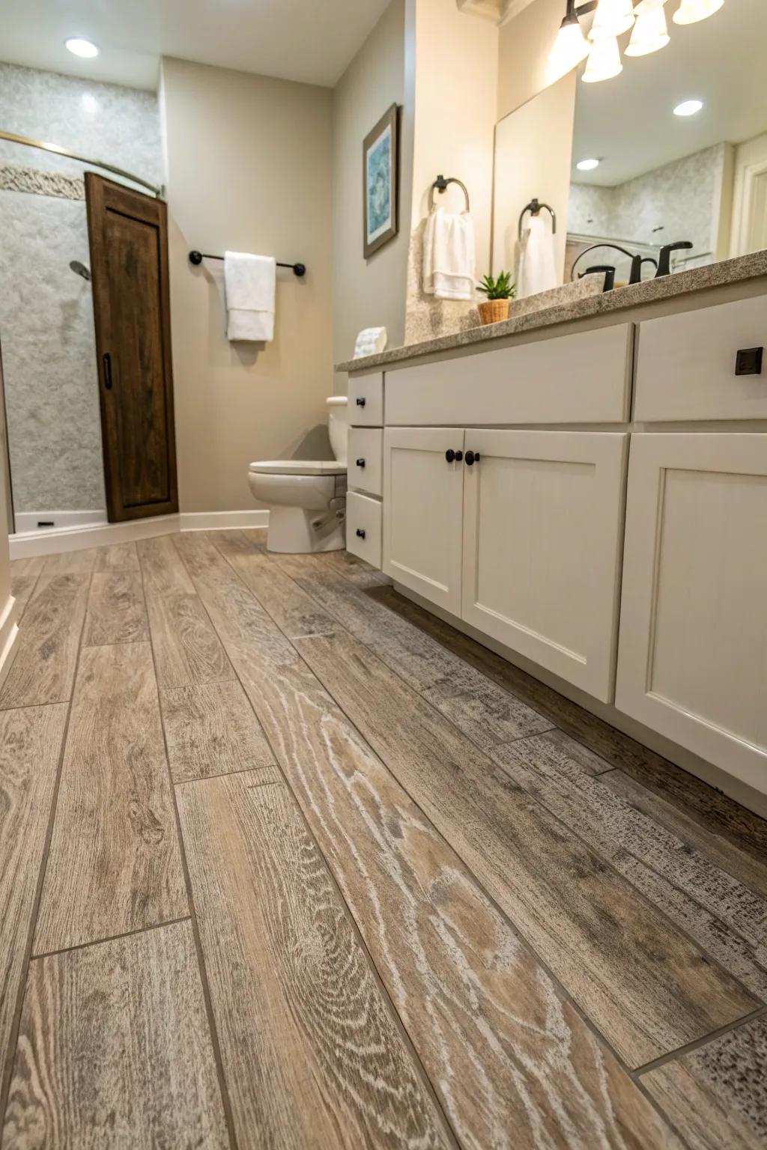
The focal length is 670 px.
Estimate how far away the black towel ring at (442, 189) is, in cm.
245.3
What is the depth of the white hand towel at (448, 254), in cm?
242.4
